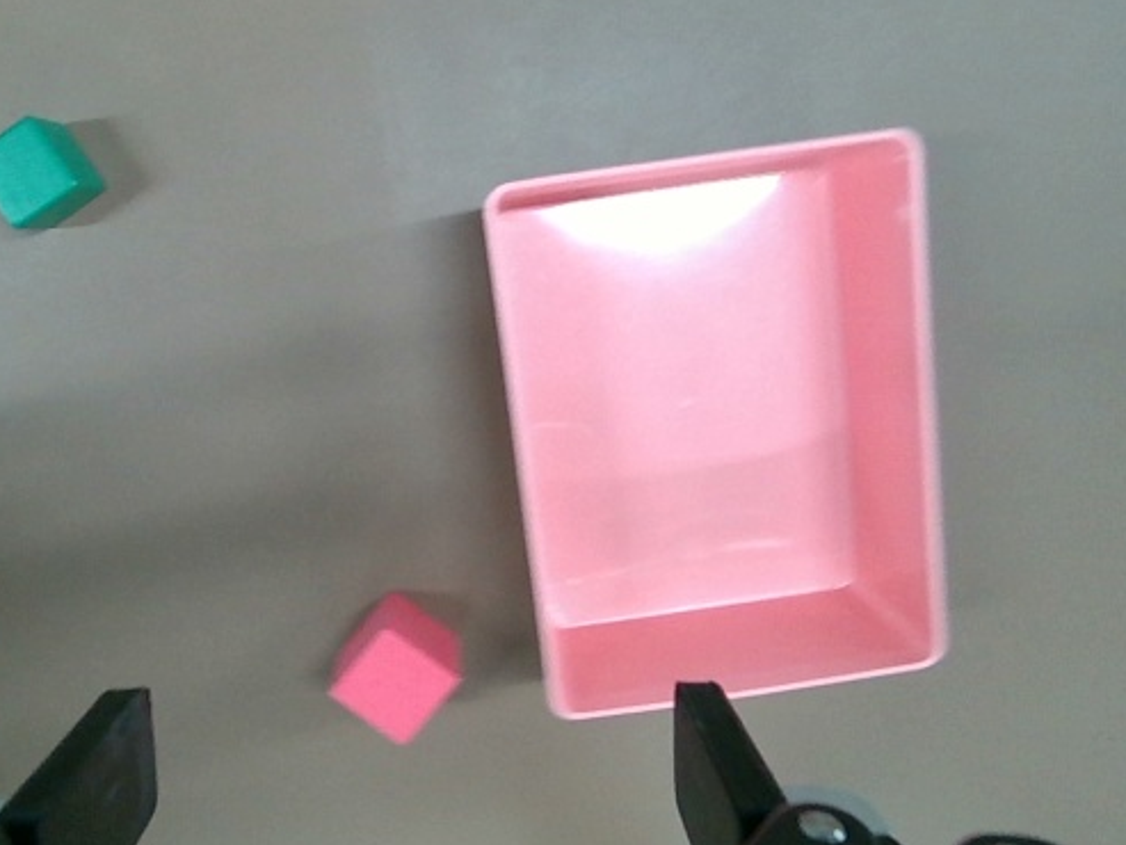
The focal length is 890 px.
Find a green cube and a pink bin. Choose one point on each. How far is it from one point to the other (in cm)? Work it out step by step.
Green cube: pixel (35, 170), depth ~ 51.5 cm
Pink bin: pixel (713, 318), depth ~ 58.7 cm
Gap in the image plane ~ 42.4 cm
Depth gap = 58.7 - 51.5 = 7.2 cm
Distance = sqrt(gap in the image plane**2 + depth gap**2) = sqrt(42.4**2 + 7.2**2) = 43.0 cm
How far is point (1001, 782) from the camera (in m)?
0.657
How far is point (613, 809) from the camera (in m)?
0.654
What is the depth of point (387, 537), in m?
0.612
